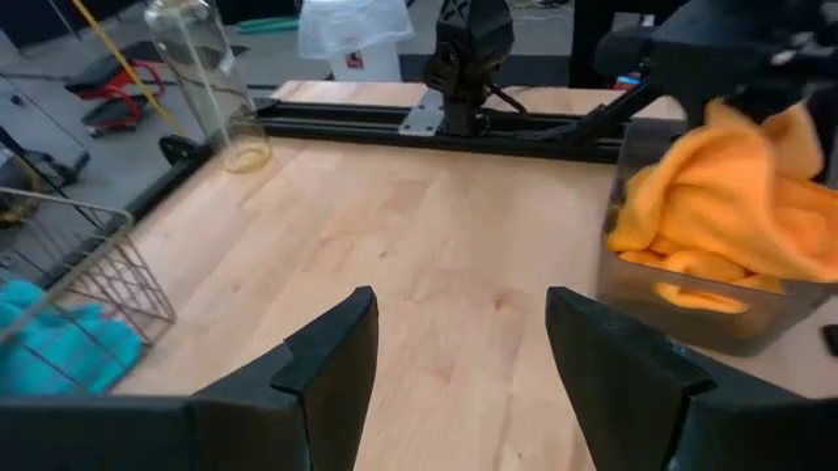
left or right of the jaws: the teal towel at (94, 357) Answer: left
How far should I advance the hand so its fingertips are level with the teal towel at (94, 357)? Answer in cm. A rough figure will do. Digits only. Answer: 21
